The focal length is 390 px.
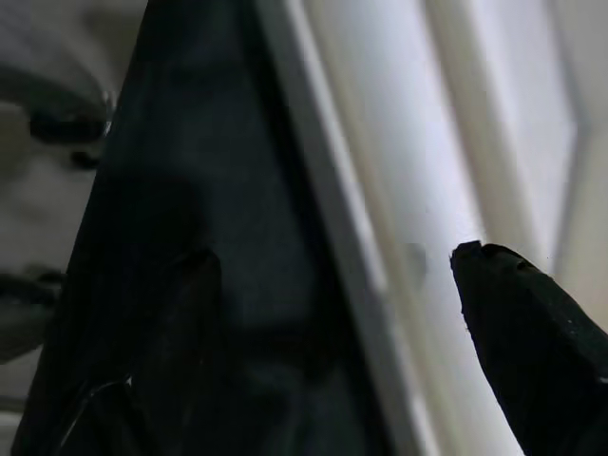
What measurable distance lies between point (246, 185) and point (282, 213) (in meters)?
0.020

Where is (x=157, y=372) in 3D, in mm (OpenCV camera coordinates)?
(-25, 25, 66)

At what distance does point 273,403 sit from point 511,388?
12.1cm

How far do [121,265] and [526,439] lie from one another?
14.8 cm

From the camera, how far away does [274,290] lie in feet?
0.560

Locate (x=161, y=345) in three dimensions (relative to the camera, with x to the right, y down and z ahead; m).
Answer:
(-0.025, 0.021, 0.067)

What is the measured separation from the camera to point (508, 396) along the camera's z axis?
74 millimetres

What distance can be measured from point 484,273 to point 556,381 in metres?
0.027

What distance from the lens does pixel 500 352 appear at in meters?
0.077

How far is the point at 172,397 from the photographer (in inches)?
2.75

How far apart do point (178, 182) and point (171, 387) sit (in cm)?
11.6

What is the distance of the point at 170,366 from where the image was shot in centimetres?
7.0

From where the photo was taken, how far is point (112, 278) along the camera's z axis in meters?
0.159

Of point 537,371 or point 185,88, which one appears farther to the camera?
point 185,88

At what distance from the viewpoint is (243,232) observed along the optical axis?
0.556 feet

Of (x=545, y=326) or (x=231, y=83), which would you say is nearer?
(x=545, y=326)

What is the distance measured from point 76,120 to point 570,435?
548 millimetres

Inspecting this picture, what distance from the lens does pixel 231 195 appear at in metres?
0.168

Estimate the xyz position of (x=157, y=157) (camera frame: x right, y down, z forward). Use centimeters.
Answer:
(-6.6, -3.1, 17.1)

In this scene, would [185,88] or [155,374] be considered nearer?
[155,374]

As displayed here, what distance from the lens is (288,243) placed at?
0.167m
